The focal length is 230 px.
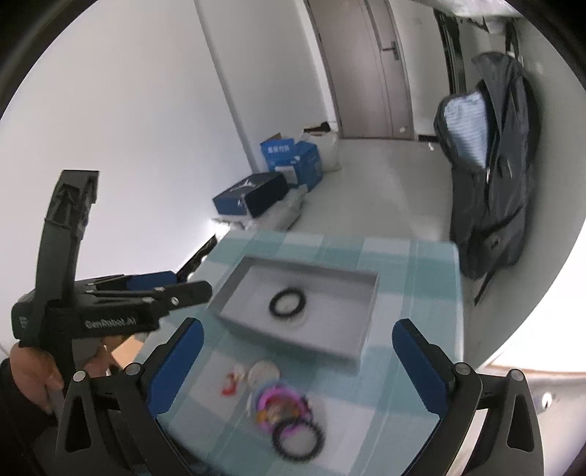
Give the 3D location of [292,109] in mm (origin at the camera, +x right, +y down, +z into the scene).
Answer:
(-53, -1198, 1602)

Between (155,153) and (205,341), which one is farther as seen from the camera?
(155,153)

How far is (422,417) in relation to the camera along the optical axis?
152 millimetres

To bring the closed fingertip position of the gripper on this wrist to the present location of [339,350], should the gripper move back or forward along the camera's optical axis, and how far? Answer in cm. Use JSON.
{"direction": "forward", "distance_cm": 10.5}

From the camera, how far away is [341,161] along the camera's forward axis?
1.757 meters

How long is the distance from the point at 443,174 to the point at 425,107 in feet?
3.043

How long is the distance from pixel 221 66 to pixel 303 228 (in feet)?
3.672

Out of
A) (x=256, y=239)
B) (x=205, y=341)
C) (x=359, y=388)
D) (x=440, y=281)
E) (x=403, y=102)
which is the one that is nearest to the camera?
(x=359, y=388)

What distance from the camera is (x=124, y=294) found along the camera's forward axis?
117 mm

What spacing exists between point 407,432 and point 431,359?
0.530 feet

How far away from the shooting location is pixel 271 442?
172 millimetres

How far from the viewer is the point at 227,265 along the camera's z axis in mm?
397

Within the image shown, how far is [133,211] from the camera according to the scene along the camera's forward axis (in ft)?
2.588

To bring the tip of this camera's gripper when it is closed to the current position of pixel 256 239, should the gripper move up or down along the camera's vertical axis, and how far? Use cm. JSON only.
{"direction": "up", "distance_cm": 6.5}

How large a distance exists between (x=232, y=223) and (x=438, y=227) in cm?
103.8

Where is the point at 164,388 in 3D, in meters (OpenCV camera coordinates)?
(-0.050, 0.050, 0.062)

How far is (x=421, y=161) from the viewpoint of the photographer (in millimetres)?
1495

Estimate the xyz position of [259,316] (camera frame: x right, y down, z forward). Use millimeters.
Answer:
(-54, 85, 297)

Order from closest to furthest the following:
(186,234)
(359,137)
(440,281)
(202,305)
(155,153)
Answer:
(440,281) < (202,305) < (155,153) < (186,234) < (359,137)

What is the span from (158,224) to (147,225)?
2.30 inches

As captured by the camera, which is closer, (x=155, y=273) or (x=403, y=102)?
(x=155, y=273)

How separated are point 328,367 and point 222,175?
1.207m

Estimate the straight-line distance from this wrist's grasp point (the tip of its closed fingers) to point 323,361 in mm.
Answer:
110

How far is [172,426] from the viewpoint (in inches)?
7.52

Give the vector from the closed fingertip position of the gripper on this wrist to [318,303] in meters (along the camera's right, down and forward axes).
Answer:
(0.024, 0.028, 0.160)

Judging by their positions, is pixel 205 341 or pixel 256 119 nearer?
pixel 205 341

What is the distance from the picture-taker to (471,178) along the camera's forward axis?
0.302 m
